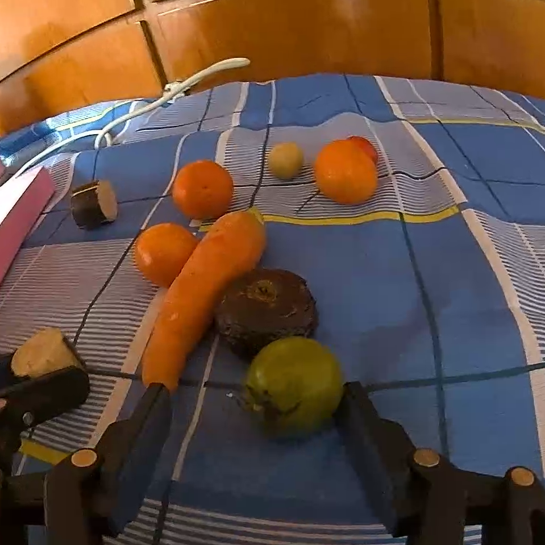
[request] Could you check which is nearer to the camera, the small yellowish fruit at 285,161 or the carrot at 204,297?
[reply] The carrot, by the look of it.
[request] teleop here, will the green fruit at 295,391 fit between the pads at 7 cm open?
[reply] Yes
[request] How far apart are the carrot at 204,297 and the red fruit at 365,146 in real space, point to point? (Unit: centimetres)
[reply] I get 14.3 cm.
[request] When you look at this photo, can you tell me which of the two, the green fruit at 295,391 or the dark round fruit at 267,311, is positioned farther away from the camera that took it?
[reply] Probably the dark round fruit.
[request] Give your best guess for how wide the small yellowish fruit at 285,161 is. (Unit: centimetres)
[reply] It measures about 2.5 cm.
